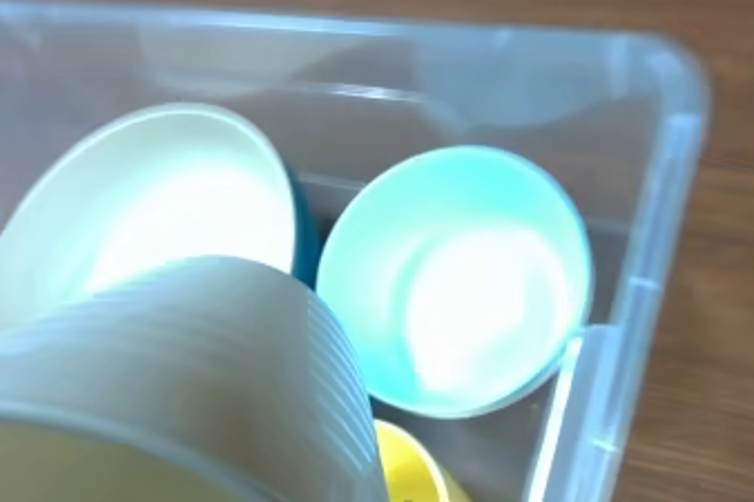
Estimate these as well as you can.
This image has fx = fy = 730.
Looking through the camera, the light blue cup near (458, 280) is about 14 in away.
